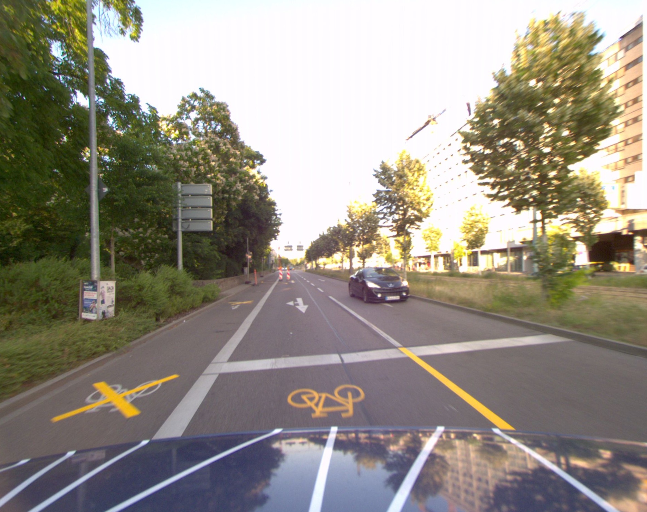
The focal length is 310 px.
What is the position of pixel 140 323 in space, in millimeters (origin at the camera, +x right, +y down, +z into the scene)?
(-4632, 1728, 8117)

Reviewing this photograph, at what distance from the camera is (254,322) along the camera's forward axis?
31.0 feet

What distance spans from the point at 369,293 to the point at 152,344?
23.1 feet

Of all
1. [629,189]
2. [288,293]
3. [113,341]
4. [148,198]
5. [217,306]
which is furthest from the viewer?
[629,189]

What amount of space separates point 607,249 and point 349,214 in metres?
48.6

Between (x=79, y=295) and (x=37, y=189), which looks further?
(x=37, y=189)

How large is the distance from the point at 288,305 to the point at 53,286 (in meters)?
7.67

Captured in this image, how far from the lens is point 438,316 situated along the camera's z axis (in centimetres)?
897

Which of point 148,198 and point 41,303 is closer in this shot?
point 41,303

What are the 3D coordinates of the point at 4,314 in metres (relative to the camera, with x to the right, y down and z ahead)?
(-6.68, 1.25, 6.83)

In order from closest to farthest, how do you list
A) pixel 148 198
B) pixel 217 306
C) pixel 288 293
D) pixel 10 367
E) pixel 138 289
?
pixel 10 367
pixel 138 289
pixel 148 198
pixel 217 306
pixel 288 293

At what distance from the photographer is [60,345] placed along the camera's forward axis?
5.49 metres

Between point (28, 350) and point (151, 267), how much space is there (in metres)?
15.4

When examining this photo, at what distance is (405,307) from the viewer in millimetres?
11206

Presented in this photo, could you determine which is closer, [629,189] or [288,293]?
[288,293]

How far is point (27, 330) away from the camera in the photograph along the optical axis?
681 cm

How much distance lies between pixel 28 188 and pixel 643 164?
6448 cm

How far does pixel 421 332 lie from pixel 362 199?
69.5 feet

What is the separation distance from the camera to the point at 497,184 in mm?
8773

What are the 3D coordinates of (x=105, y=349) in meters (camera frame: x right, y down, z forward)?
(-4.06, 1.77, 5.99)

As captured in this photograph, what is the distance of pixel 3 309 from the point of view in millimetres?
6793

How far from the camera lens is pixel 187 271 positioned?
60.3ft

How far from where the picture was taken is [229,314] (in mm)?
11265
